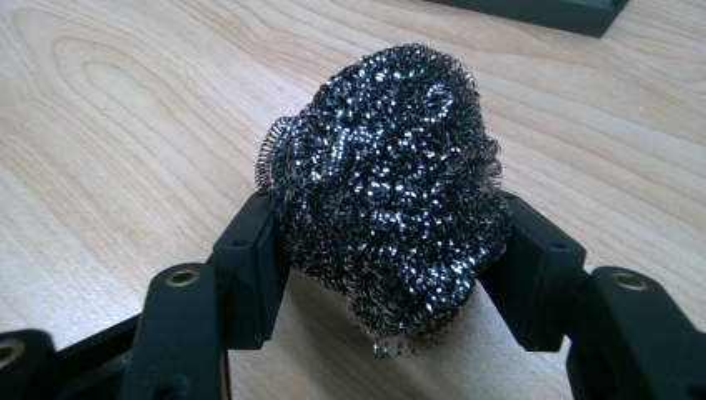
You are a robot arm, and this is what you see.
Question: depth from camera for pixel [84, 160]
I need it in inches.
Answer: 4.9

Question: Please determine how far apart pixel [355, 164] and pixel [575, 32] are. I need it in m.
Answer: 0.154

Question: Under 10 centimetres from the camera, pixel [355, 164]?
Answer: Yes.

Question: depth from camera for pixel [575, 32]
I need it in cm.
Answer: 15.9

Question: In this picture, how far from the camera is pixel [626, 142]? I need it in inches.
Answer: 5.2

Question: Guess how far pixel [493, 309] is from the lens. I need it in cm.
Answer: 10.4

